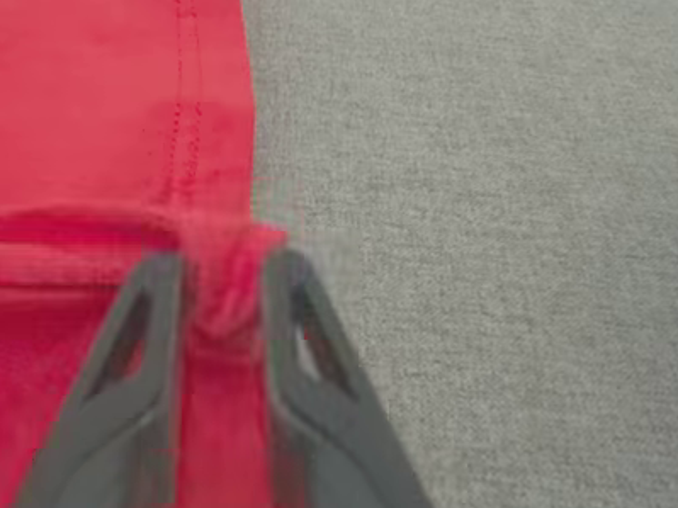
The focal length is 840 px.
Taking depth into account, what's the distance between pixel (303, 192) and pixel (539, 461)? roughly 7.6 centimeters
Please tell me the depth of pixel (587, 311) as seen from the camera. Close to 17.4 centimeters.
If I'm looking through this camera, how far away is pixel (303, 192)? 18.5 centimeters.
Which is the more faraway one, pixel (369, 70) or pixel (609, 321)? Pixel (369, 70), I'd say.
Estimate the distance that separates pixel (609, 321) and pixel (478, 388). Roughly 3.5 centimeters in a straight line.
Pixel (539, 461) or pixel (612, 337), which one's closer? It looks like pixel (539, 461) is nearer.
How far does pixel (478, 388) lie from the point of view of this shot? It's 15.6 centimeters away.
